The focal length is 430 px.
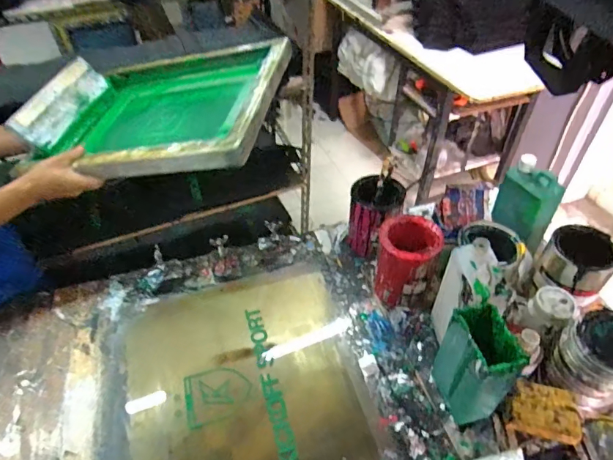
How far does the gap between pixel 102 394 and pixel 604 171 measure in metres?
2.502

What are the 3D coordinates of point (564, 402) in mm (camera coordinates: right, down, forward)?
(387, 259, 640)

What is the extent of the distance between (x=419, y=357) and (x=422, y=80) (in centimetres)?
154.7

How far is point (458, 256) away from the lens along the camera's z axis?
651 millimetres

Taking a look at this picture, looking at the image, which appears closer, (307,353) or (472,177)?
(307,353)

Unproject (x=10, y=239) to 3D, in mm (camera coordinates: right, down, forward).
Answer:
(-614, 21, 878)

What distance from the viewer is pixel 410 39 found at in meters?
2.018

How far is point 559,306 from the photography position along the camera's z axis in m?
0.689

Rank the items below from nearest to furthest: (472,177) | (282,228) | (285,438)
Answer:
(285,438), (282,228), (472,177)

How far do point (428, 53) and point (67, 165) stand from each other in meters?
1.666

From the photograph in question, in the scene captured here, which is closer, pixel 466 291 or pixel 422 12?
pixel 466 291

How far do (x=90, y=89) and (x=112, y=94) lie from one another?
0.169 feet

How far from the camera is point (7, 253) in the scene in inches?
35.09

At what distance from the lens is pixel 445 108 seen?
1.864 meters

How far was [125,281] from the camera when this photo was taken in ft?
2.938

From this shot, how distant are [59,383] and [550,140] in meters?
2.221

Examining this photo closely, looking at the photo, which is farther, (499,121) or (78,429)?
(499,121)

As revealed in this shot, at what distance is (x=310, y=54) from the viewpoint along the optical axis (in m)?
1.441

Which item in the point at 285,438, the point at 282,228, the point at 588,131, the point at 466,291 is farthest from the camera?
the point at 588,131

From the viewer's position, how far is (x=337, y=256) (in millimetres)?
933

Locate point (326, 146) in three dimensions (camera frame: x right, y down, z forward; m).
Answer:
(0.125, -0.527, 2.677)

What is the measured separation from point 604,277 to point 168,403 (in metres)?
0.761

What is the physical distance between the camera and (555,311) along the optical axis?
0.687 m
